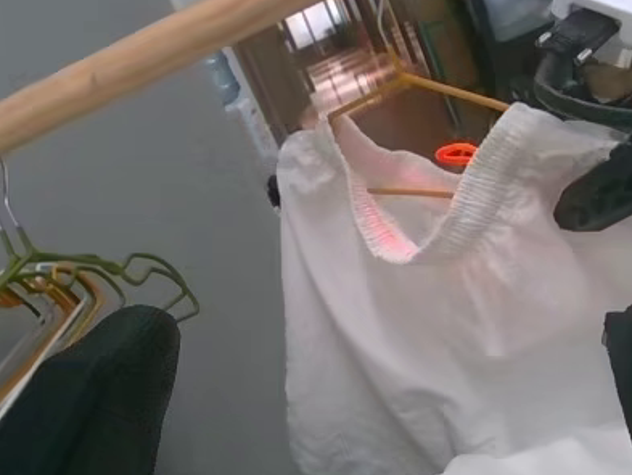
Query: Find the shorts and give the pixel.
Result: column 468, row 329
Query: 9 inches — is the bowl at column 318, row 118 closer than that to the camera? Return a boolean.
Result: I don't see a bowl.
